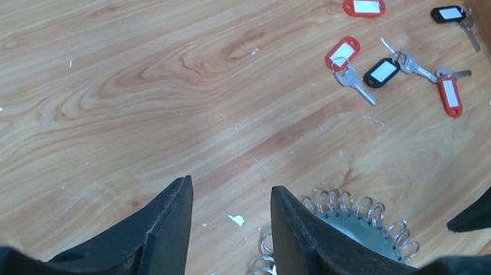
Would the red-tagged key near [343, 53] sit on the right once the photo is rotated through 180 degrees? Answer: no
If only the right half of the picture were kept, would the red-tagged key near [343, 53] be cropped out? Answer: no
